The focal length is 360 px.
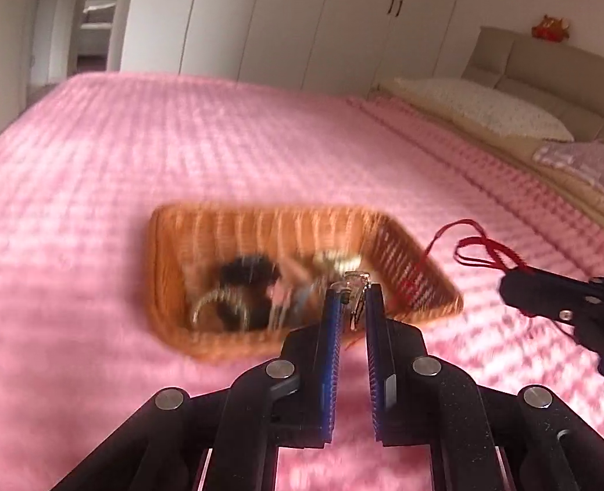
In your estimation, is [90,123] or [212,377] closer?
[212,377]

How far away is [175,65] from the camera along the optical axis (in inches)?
68.42

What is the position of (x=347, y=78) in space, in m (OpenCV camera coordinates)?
(0.271, -1.070, 2.114)

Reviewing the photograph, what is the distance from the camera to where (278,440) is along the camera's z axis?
0.235 feet

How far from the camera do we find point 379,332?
93 mm

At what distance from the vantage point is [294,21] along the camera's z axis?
1.79 metres

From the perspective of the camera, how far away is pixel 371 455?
23.9 centimetres

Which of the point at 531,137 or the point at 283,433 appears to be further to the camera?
the point at 531,137

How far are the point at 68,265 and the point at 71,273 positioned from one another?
0.045ft

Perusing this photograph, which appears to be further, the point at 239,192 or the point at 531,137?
the point at 531,137

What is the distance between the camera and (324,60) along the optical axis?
199.4 centimetres

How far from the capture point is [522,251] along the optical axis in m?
0.58

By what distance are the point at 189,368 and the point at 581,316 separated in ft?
0.89

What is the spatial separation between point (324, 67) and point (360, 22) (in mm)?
376

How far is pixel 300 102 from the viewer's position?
116.6 centimetres

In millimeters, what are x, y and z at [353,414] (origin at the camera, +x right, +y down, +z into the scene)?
(38, 140, 271)

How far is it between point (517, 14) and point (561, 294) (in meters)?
2.24

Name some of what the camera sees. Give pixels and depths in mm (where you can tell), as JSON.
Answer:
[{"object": "small metal trinket", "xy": [356, 282]}, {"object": "pink bedspread", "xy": [65, 233], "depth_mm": 361}]
